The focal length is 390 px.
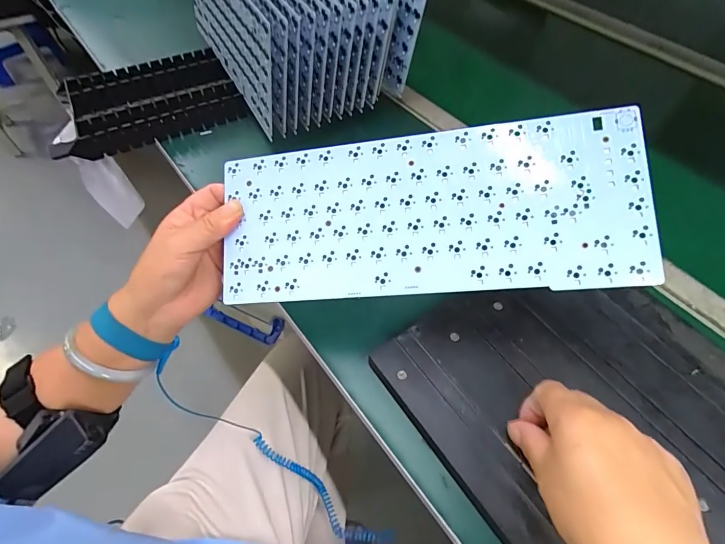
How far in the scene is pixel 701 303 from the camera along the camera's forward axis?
1.229 ft

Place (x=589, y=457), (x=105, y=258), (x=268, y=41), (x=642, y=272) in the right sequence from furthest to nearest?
1. (x=105, y=258)
2. (x=268, y=41)
3. (x=642, y=272)
4. (x=589, y=457)

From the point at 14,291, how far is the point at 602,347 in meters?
2.334

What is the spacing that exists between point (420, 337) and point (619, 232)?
165mm

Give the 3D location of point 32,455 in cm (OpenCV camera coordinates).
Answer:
(-23.0, 12.8, 27.3)

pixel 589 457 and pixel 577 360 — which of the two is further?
pixel 577 360

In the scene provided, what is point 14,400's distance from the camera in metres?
0.294

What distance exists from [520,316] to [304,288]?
19.0cm

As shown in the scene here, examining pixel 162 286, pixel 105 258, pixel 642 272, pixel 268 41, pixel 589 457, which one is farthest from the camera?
pixel 105 258

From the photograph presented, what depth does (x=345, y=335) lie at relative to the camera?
359mm

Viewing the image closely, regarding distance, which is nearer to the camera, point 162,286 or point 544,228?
point 544,228

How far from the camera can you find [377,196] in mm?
299

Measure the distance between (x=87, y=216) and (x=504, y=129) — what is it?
1950mm

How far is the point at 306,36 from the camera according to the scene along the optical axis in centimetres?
41.6

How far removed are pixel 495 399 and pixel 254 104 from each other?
429mm

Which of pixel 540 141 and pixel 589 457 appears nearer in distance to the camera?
pixel 589 457

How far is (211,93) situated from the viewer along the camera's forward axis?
52.1cm

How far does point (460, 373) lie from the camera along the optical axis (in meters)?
0.321

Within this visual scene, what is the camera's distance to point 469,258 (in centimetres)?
28.0

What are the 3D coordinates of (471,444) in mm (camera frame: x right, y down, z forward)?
(80, 127, 289)

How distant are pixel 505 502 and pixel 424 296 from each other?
0.489ft

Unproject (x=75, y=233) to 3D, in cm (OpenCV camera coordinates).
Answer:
(-128.6, -17.1, 175.8)

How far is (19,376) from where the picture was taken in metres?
0.303
